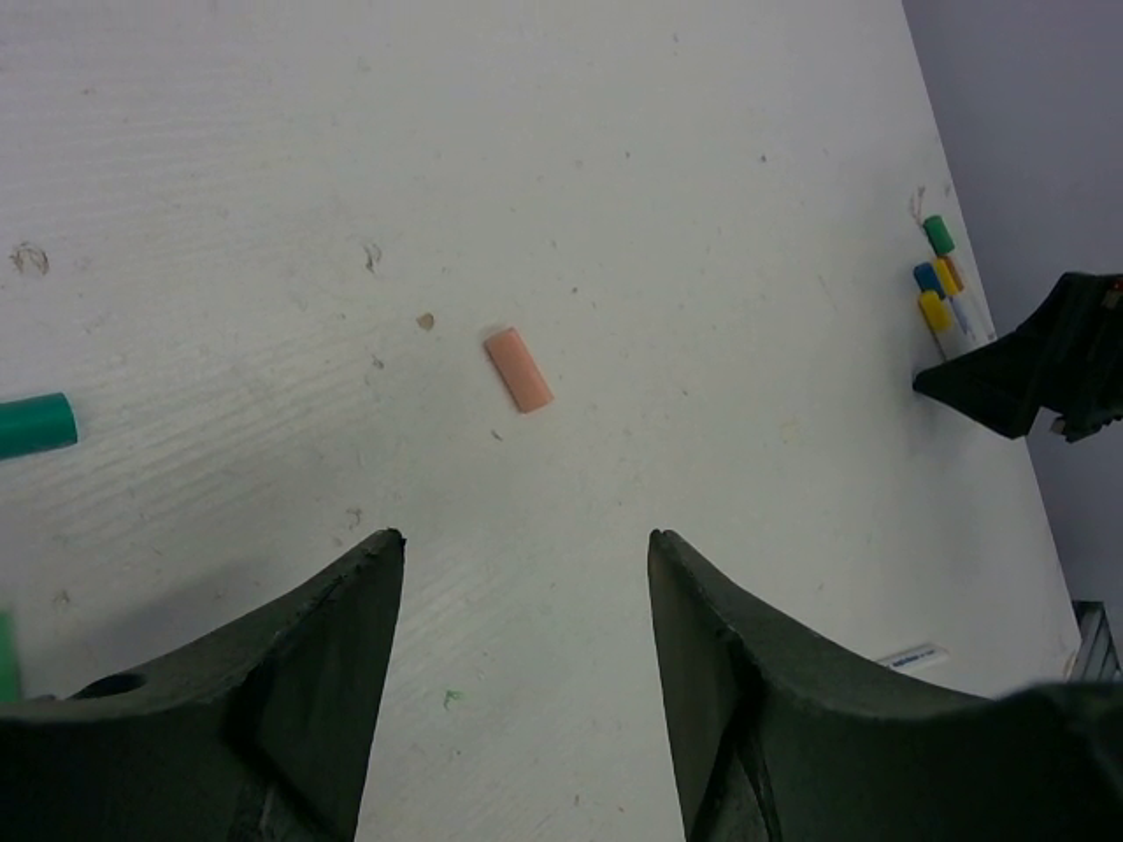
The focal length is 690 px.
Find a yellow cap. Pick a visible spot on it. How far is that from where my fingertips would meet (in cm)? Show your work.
Where the fingertips would meet: at (534, 539), depth ≈ 14.8 cm
Yellow cap: at (937, 314), depth ≈ 49.6 cm
Forward = object depth - fingertip depth = 49.6 - 14.8 = 34.8 cm
Right of the fingertips ≈ 27.5 cm
Down from the fingertips ≈ -10.6 cm
Distance = √(forward² + right² + down²) = √(34.8² + 27.5² + (-10.6)²) = 45.6 cm
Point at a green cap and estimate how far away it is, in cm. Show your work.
Position in the image: (37, 425)
Edge pixels: (29, 398), (40, 450)
Size in the image = √((40 - 29)² + (450 - 398)²) = 53 px
Real size ≈ 1.2 cm
Distance from the camera = focal length × real size / size in the image = 690 × 1.2 / 53 = 15.6 cm
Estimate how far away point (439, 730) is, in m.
0.219
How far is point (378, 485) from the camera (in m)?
0.215
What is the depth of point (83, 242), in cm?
17.2
